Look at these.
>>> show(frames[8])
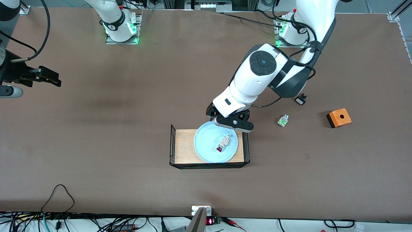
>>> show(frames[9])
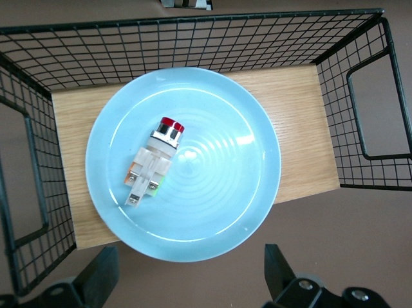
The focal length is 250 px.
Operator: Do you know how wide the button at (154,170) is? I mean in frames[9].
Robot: about 29 millimeters
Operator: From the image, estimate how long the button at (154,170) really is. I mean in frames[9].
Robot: about 82 millimeters
